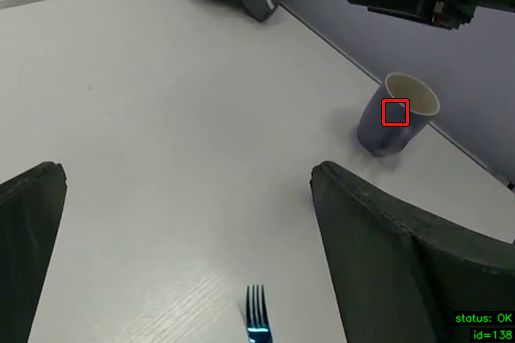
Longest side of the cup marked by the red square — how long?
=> Approx. 12.3 cm.
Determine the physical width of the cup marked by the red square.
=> Approx. 7.6 cm.
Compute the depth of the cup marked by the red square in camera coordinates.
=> Approx. 59.3 cm.
